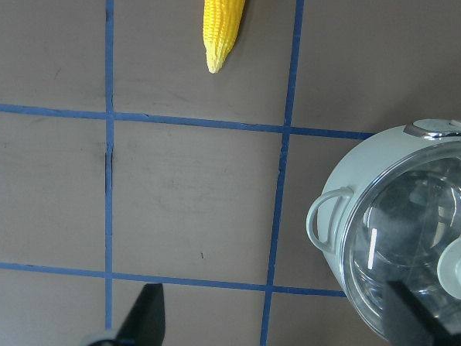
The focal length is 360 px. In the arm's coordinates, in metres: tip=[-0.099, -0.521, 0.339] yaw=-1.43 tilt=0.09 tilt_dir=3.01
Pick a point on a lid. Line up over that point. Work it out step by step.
Lid: pixel (411, 222)
Where the gripper would land: (258, 155)
Offset right in the picture ≈ 0.190 m
Offset up in the picture ≈ -0.075 m
Picture right, in the arm's axes = (cos(yaw), sin(yaw)) = (cos(-1.43), sin(-1.43)) = (0.140, -0.990)
Picture up, in the arm's axes = (-sin(yaw), cos(yaw)) = (0.990, 0.140)
Move = offset right * picture right + offset up * picture up = 0.190 * (0.140, -0.990) + (-0.075) * (0.990, 0.140) = (-0.048, -0.199) m
Goal = tip + move = (-0.099, -0.521) + (-0.048, -0.199) = (-0.147, -0.720) m
Distance to move = sqrt((-0.048)^2 + (-0.199)^2) = 0.205 m
Already lined up (within 0.02 m)? 0.205 >= 0.02, so no
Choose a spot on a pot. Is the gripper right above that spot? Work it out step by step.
Pot: pixel (364, 169)
Where the gripper would land: (258, 155)
Offset right in the picture ≈ 0.115 m
Offset up in the picture ≈ 0.003 m
Picture right, in the arm's axes = (cos(yaw), sin(yaw)) = (cos(-1.43), sin(-1.43)) = (0.140, -0.990)
Picture up, in the arm's axes = (-sin(yaw), cos(yaw)) = (0.990, 0.140)
Move = offset right * picture right + offset up * picture up = 0.115 * (0.140, -0.990) + 0.003 * (0.990, 0.140) = (0.019, -0.113) m
Goal = tip + move = (-0.099, -0.521) + (0.019, -0.113) = (-0.080, -0.634) m
Distance to move = sqrt(0.019^2 + (-0.113)^2) = 0.115 m
Lined up (within 0.02 m)? 0.115 >= 0.02, so no
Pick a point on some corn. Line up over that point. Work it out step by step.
Corn: pixel (223, 17)
Where the gripper would land: (258, 155)
Offset right in the picture ≈ -0.040 m
Offset up in the picture ≈ 0.172 m
Picture right, in the arm's axes = (cos(yaw), sin(yaw)) = (cos(-1.43), sin(-1.43)) = (0.140, -0.990)
Picture up, in the arm's axes = (-sin(yaw), cos(yaw)) = (0.990, 0.140)
Move = offset right * picture right + offset up * picture up = -0.040 * (0.140, -0.990) + 0.172 * (0.990, 0.140) = (0.165, 0.064) m
Goal = tip + move = (-0.099, -0.521) + (0.165, 0.064) = (0.066, -0.457) m
Distance to move = sqrt(0.165^2 + 0.064^2) = 0.177 m
Already lined up (within 0.02 m)? 0.177 >= 0.02, so no
